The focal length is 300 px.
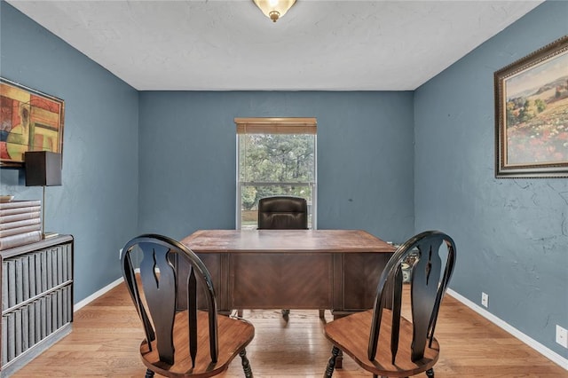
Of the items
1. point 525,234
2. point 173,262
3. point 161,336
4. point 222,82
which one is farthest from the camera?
point 222,82

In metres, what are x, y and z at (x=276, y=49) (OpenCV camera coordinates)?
(-0.07, -1.26, 2.72)

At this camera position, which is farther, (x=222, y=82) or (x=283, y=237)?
(x=222, y=82)

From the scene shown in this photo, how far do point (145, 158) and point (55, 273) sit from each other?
2086 millimetres

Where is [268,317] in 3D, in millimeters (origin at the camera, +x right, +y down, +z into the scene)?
(-136, 1124, 2639)

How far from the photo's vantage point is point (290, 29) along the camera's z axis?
2373 mm

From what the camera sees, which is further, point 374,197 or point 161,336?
point 374,197

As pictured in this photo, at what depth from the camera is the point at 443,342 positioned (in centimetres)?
224

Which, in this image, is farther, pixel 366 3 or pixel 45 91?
pixel 45 91

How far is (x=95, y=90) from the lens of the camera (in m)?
3.07

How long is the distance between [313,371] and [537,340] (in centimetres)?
162

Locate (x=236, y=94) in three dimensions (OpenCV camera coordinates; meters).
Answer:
(-0.62, -1.24, 3.94)

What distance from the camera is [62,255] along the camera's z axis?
7.23ft

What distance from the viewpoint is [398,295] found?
115 cm

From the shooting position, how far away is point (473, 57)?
2.78 meters

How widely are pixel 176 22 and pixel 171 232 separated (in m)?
2.57

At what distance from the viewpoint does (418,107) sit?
388 centimetres

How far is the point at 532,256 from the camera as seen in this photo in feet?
7.13

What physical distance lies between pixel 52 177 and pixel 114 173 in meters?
1.33

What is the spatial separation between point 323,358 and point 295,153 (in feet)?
8.43

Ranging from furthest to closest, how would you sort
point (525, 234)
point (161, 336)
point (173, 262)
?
1. point (525, 234)
2. point (173, 262)
3. point (161, 336)

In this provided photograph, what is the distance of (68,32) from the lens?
244 centimetres

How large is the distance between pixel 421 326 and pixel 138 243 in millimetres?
1113
